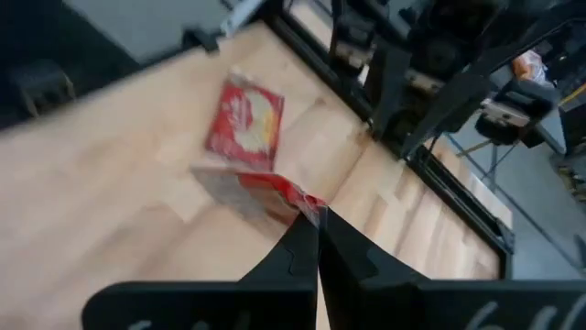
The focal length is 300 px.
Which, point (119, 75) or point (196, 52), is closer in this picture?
point (119, 75)

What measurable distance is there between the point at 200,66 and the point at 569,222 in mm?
4370

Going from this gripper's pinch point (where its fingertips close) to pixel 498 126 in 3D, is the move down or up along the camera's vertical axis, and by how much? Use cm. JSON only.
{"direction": "up", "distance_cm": 5.4}

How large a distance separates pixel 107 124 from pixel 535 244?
11.141ft

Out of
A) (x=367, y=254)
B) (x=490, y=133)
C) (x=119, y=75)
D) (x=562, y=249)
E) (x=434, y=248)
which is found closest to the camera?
(x=367, y=254)

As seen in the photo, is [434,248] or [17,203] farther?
[434,248]

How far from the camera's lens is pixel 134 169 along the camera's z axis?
0.35m

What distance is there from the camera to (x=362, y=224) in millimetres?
500

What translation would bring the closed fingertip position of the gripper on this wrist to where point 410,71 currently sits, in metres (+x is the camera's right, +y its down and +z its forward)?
(0.092, -0.100, 0.144)

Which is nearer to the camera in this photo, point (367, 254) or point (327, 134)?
point (367, 254)

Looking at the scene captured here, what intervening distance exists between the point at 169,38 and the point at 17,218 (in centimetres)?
32.3

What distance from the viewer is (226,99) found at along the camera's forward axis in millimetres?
452

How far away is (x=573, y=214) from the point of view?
11.258ft

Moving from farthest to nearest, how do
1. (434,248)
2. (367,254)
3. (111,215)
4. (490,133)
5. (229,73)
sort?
(434,248)
(229,73)
(111,215)
(490,133)
(367,254)

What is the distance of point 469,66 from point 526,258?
116.37 inches

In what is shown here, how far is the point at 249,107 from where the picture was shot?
46.7 centimetres

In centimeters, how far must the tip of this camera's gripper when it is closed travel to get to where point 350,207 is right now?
40.8

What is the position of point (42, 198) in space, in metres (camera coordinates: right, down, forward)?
(-0.251, 0.032, 0.294)

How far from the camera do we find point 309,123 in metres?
0.55

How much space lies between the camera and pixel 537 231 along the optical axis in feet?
9.05

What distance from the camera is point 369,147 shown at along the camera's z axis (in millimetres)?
606

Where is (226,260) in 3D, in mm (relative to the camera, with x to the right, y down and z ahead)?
(-79, 115, 360)

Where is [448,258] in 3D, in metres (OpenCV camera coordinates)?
(0.308, 0.179, 0.574)

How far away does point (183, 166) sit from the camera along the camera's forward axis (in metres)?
0.39

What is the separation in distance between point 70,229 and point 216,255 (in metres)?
0.15

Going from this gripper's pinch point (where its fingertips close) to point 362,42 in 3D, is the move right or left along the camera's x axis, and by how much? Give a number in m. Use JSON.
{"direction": "right", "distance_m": 0.052}

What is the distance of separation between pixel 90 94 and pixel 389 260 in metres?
0.42
